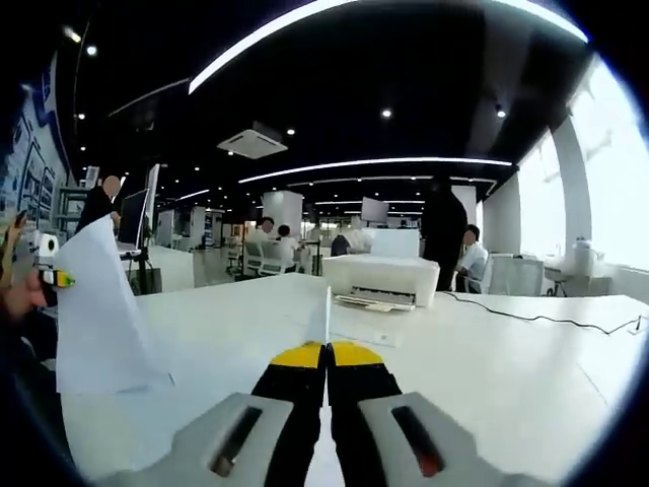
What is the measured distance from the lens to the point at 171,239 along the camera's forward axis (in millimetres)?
3185

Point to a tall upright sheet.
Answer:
[100, 316]

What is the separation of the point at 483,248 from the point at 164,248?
4.072 m

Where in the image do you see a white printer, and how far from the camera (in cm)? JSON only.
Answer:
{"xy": [380, 276], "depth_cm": 73.3}

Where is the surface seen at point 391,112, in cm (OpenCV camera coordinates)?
(86.1, -174.8, 228.3)

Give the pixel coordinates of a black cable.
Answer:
(536, 318)

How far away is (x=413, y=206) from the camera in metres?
5.355

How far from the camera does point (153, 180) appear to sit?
2.528 meters

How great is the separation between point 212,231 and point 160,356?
5218mm

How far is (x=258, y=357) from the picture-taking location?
1.111 feet

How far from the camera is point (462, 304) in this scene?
673 mm

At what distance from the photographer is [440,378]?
0.266m

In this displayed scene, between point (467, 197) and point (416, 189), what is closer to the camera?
point (467, 197)

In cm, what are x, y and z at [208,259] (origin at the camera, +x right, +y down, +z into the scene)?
(-279.4, 30.4, 454.3)

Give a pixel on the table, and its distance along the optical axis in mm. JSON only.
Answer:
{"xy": [487, 375], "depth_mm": 239}

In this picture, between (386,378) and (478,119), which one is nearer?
(386,378)

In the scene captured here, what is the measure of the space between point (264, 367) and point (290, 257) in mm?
3045

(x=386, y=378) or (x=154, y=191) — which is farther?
(x=154, y=191)

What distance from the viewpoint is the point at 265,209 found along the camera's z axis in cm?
556.6

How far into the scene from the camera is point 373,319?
0.577m

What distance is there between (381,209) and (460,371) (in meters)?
3.350
